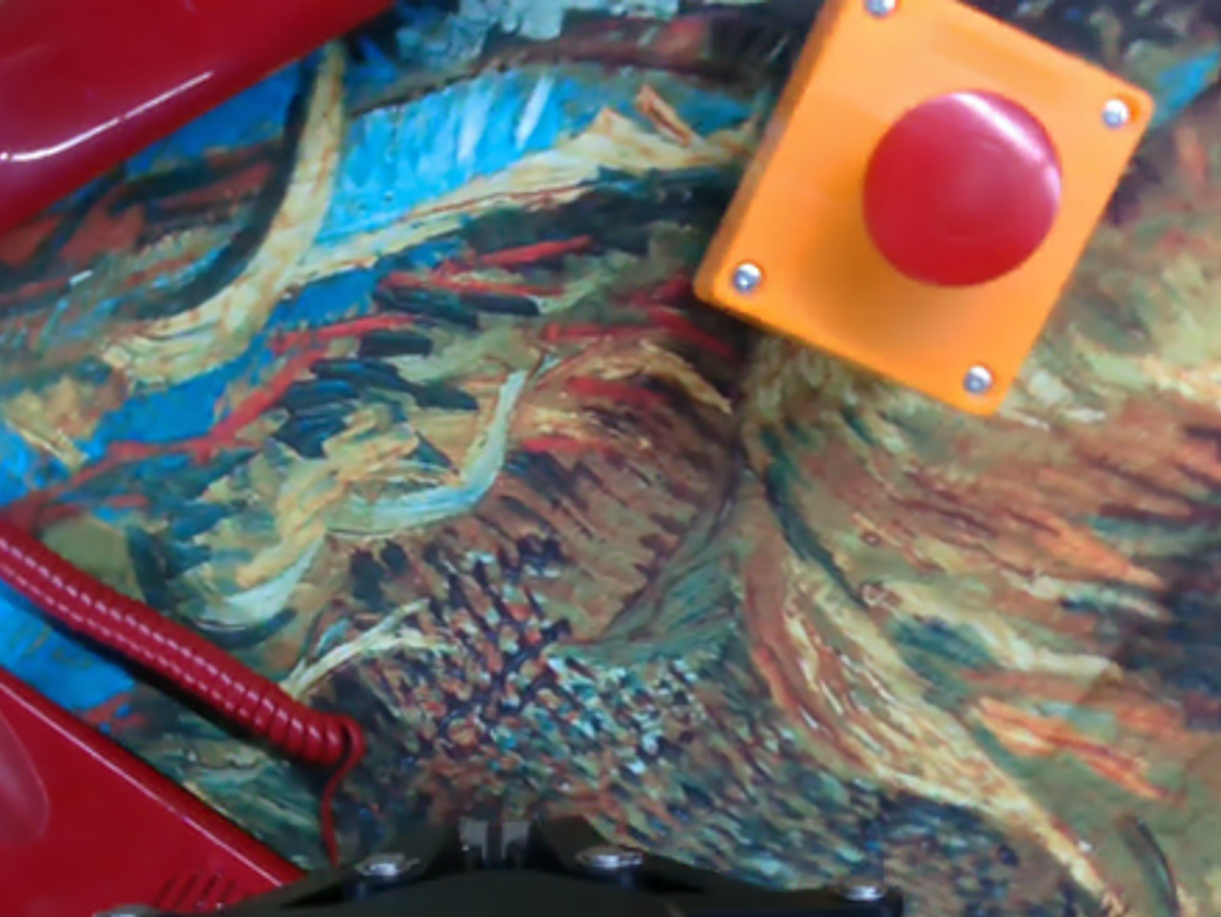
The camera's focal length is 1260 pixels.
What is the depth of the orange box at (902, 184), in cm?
28.3
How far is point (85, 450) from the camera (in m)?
0.357
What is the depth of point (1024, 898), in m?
0.379
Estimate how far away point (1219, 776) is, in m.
0.374
